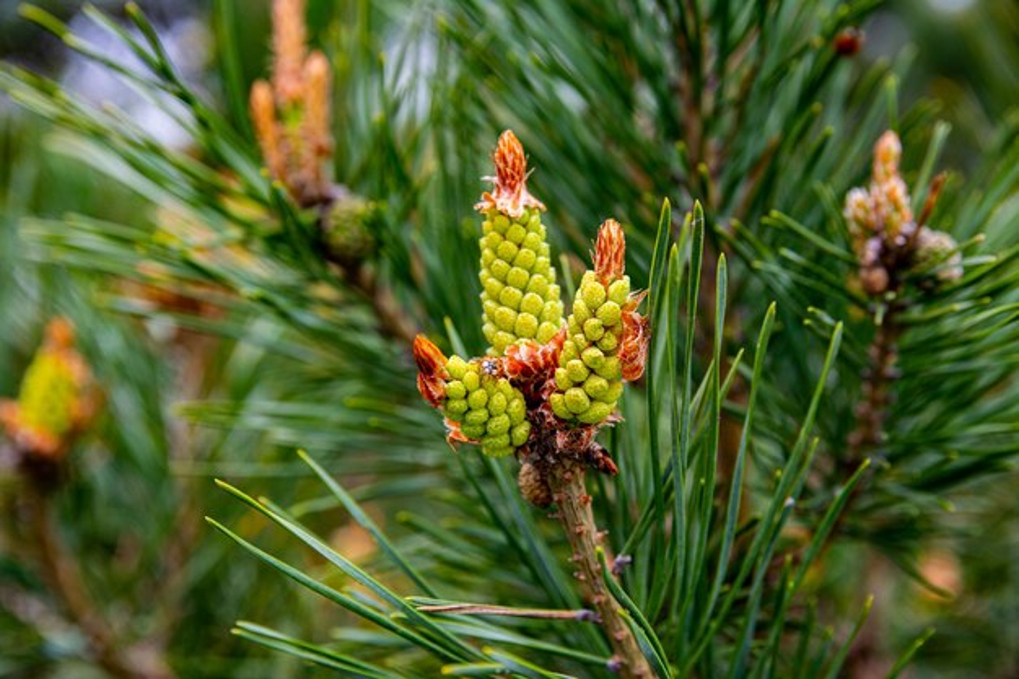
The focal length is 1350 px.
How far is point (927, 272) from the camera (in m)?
0.25
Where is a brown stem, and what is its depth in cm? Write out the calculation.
Position in the image: (876, 389)
Edges: (853, 469), (892, 306)
Span in pixels = √((892 − 853)² + (469 − 306)²) = 168 px
Physical span ≈ 3.4 cm
Distance from the camera = focal length × physical span ÷ span in pixels = 1350 × 3.4 ÷ 168 = 27.3 cm
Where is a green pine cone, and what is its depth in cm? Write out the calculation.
Position in the image: (591, 354)
Edges: (580, 422), (603, 285)
Span in pixels = √((603 − 580)² + (422 − 285)²) = 139 px
Physical span ≈ 2.1 cm
Distance from the camera = focal length × physical span ÷ span in pixels = 1350 × 2.1 ÷ 139 = 20.4 cm
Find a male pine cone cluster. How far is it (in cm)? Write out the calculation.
Position in the image: (534, 334)
Edges: (511, 132), (528, 448)
Span in pixels = √((528 − 511)² + (448 − 132)²) = 316 px
Physical span ≈ 4.8 cm
Distance from the camera = focal length × physical span ÷ span in pixels = 1350 × 4.8 ÷ 316 = 20.5 cm
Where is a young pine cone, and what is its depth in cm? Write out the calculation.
Position in the image: (515, 258)
Edges: (507, 131), (521, 337)
Span in pixels = √((521 − 507)² + (337 − 131)²) = 206 px
Physical span ≈ 3.2 cm
Distance from the camera = focal length × physical span ÷ span in pixels = 1350 × 3.2 ÷ 206 = 21.0 cm
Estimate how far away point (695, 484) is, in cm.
21.8
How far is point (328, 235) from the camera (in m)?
0.30
